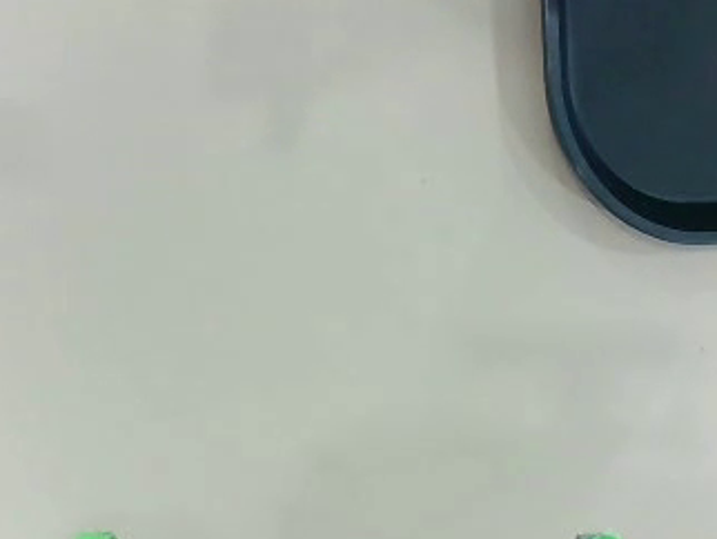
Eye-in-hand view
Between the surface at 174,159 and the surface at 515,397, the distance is 15 cm.
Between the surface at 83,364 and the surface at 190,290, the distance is 5 cm.
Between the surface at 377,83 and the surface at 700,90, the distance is 12 cm.
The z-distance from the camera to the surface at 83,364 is 27 cm.
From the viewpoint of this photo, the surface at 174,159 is 26 cm away.
